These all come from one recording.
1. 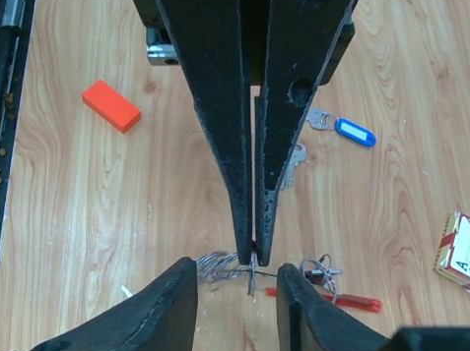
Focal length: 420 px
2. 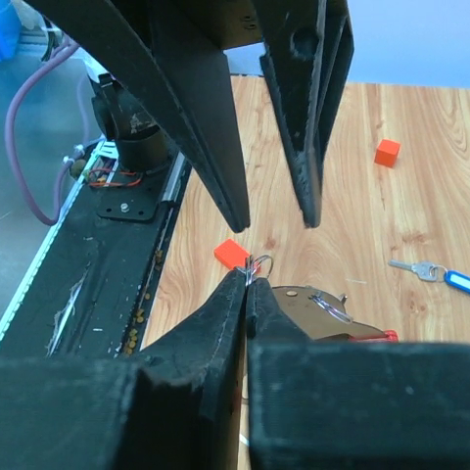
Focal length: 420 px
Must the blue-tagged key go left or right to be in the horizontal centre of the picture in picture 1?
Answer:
Left.
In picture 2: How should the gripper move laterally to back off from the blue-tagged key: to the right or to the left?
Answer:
Left.
